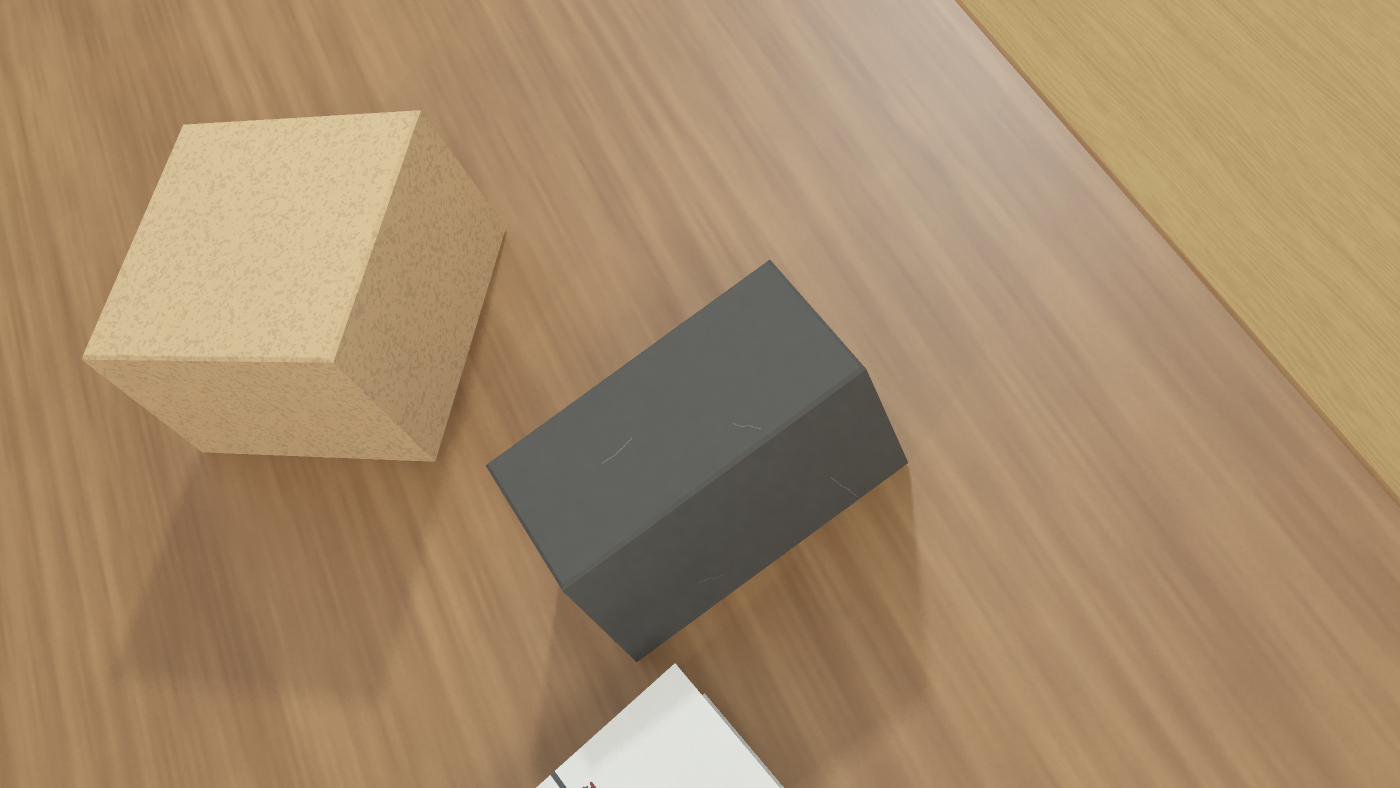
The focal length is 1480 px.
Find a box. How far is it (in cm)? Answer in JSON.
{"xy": [303, 288], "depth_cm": 34.5}
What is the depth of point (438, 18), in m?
0.457
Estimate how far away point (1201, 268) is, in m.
1.125
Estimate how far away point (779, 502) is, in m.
0.313
